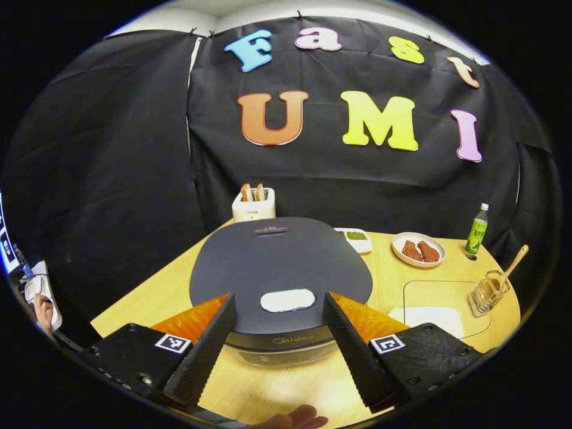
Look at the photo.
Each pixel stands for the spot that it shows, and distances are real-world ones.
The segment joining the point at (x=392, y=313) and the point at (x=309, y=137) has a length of 774 millimeters.
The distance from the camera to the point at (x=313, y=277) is 179 millimeters.
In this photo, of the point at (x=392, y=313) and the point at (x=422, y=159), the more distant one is the point at (x=422, y=159).
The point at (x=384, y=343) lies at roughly 60 millimeters from the camera.
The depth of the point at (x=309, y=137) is 759 millimeters.
